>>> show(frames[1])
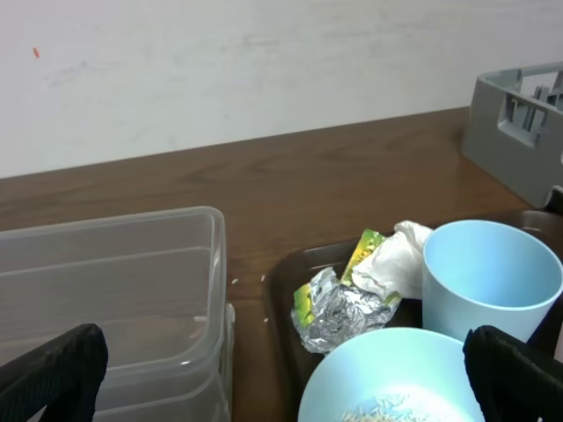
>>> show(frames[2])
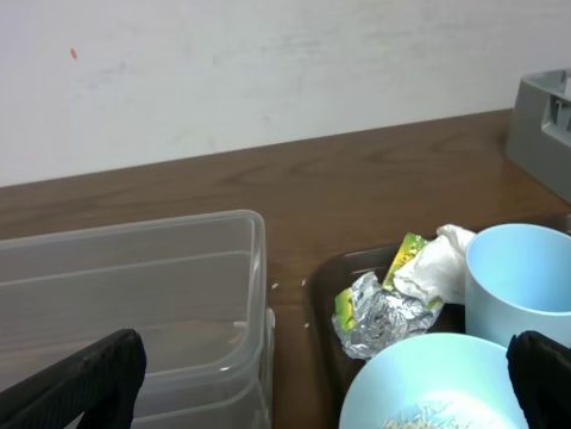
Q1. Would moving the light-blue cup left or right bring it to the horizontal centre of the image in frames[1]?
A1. left

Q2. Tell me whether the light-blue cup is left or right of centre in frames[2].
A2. right

